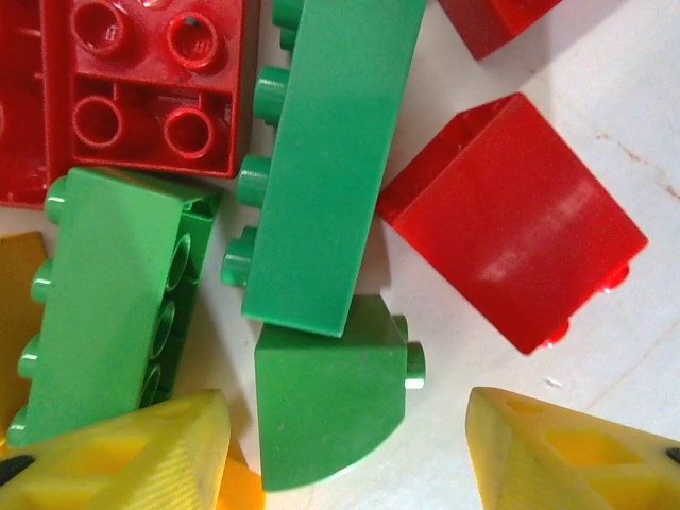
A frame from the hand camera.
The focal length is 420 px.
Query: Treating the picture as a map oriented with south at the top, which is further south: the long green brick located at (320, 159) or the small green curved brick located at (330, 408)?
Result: the long green brick
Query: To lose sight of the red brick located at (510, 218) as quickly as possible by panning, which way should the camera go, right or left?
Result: left
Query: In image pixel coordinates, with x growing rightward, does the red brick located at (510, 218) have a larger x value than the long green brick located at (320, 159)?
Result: yes
